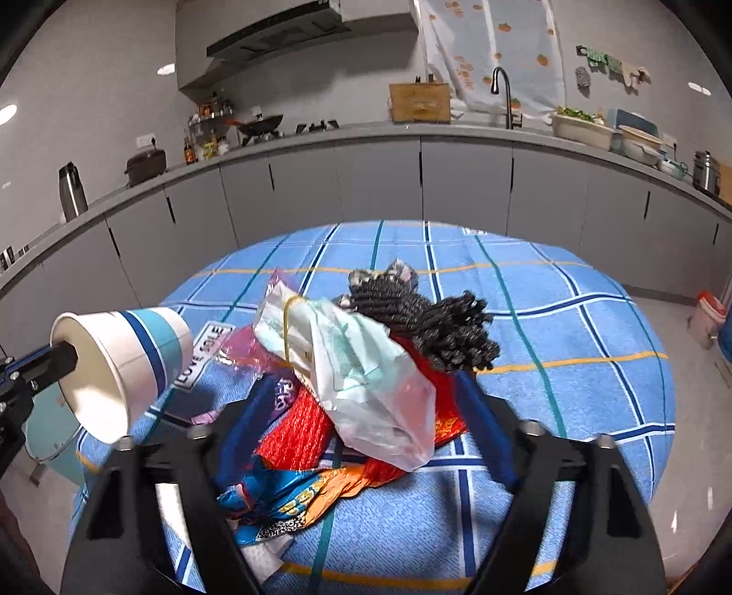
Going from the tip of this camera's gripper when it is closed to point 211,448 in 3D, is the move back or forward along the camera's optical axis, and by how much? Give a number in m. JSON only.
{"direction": "back", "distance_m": 0.064}

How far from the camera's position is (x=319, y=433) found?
0.533ft

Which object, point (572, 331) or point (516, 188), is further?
point (516, 188)

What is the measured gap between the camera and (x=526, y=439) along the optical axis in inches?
2.52

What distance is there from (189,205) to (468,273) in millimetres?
1614

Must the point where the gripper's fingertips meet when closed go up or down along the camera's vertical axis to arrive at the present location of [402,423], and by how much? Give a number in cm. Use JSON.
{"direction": "down", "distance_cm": 1.8}

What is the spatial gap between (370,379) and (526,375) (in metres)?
0.149

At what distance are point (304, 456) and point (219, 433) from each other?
0.097 meters

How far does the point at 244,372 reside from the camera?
0.227 metres

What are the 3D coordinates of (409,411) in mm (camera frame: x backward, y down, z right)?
(-116, 49, 21)

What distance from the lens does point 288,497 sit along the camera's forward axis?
0.115m

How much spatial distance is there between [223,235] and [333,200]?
80.2 cm

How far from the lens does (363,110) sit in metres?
1.573

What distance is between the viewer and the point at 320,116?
166.4cm

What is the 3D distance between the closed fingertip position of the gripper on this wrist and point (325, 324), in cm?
3.1

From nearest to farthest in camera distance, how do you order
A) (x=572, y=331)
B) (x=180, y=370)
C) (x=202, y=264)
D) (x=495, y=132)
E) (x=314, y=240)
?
(x=180, y=370) → (x=572, y=331) → (x=314, y=240) → (x=495, y=132) → (x=202, y=264)

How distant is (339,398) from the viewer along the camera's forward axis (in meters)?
0.116

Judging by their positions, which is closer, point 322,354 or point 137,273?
point 322,354

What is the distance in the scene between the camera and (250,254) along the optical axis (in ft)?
1.380

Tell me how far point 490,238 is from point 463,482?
354 millimetres

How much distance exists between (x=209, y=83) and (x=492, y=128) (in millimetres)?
2192

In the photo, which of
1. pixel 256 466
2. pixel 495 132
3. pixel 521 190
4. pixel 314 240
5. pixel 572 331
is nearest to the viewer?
pixel 256 466

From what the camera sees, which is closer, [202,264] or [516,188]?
[516,188]

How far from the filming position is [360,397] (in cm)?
11.8

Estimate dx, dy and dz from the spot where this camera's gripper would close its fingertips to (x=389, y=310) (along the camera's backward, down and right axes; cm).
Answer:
(-4.0, -3.1, 1.5)

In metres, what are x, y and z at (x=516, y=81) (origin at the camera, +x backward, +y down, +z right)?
(-1.181, -1.391, 0.980)

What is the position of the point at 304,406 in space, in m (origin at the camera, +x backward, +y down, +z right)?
(-0.169, 0.068, -0.036)
